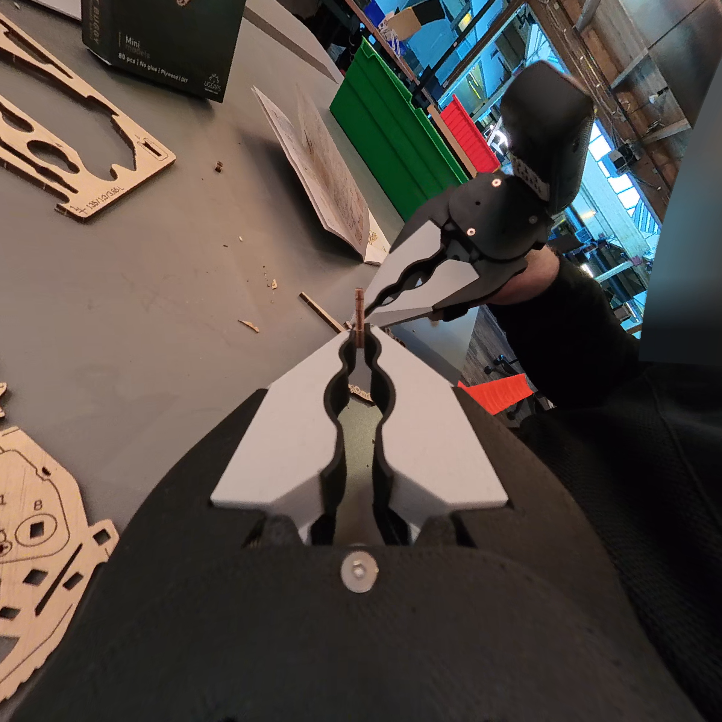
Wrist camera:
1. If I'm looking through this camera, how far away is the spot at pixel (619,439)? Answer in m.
Looks like 0.218 metres.
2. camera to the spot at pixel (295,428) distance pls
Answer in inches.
That's 3.2 inches.
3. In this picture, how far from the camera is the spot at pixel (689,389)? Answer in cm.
Around 23.0 centimetres.
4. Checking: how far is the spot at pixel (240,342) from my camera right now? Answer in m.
The camera is 0.168 metres from the spot at pixel (240,342).
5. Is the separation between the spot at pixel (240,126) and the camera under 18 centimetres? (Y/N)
N
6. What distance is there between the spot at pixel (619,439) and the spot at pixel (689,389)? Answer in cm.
I'd say 7.3 centimetres.
